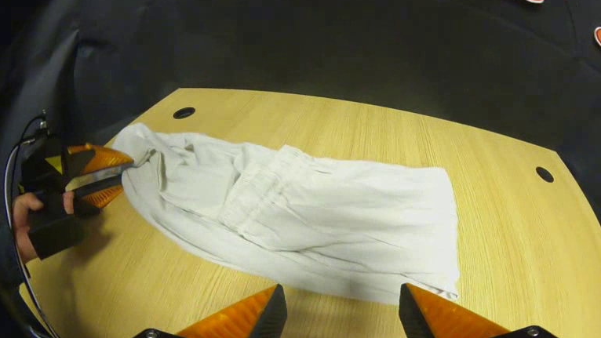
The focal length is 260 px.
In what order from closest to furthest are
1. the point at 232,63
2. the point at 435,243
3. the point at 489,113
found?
1. the point at 435,243
2. the point at 489,113
3. the point at 232,63

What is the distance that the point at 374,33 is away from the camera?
0.407 m

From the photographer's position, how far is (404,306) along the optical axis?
0.121 meters

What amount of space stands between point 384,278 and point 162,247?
11.21 inches

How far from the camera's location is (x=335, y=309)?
22.6 cm

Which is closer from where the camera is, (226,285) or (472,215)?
(226,285)

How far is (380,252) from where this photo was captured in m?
0.248

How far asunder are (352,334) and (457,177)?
344 millimetres

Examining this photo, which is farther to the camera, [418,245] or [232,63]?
[232,63]

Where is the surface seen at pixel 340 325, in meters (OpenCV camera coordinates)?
(0.035, 0.182, 0.211)

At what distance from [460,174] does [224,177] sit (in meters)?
0.412

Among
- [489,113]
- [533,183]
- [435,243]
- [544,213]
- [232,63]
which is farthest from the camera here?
[232,63]

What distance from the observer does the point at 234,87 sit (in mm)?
652

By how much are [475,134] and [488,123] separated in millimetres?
46

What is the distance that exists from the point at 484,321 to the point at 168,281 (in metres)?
0.318

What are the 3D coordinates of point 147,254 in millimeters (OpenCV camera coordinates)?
(-213, 125, 279)

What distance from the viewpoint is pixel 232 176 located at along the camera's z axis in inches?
15.18

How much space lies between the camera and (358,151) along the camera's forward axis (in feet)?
1.470

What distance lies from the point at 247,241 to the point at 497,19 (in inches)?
23.01

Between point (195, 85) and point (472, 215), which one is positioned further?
point (195, 85)

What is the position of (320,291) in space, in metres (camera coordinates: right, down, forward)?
(0.018, 0.152, 0.245)

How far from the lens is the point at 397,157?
431 millimetres

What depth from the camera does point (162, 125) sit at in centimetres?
55.1
